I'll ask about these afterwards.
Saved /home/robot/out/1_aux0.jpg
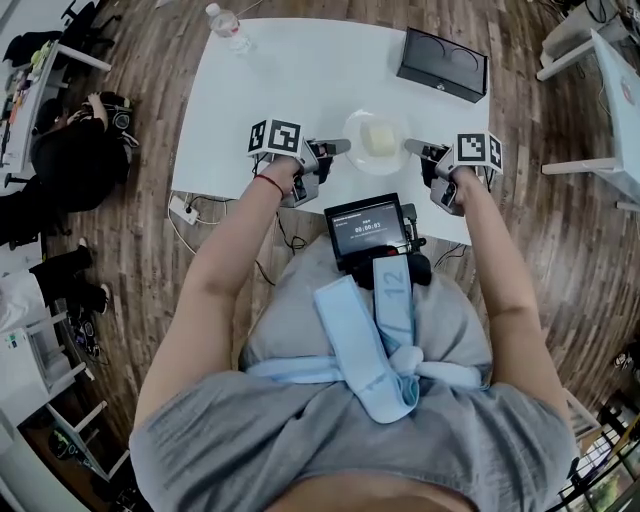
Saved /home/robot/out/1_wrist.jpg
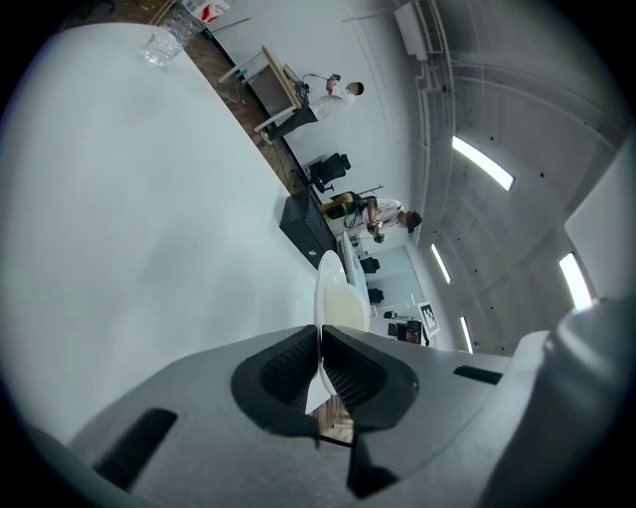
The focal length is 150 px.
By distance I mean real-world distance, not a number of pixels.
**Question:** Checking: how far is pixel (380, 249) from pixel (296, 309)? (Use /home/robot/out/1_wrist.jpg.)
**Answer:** 16.7 ft

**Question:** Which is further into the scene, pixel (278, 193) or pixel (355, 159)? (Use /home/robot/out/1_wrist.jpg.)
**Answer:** pixel (355, 159)

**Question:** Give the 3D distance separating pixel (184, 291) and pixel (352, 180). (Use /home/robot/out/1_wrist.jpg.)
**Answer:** 11.3 ft

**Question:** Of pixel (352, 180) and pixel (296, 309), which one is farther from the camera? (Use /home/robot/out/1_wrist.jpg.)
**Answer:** pixel (352, 180)

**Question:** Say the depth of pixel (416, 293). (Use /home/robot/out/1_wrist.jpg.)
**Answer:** 12.1 ft

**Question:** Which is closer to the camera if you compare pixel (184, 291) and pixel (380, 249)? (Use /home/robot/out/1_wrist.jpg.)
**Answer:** pixel (184, 291)

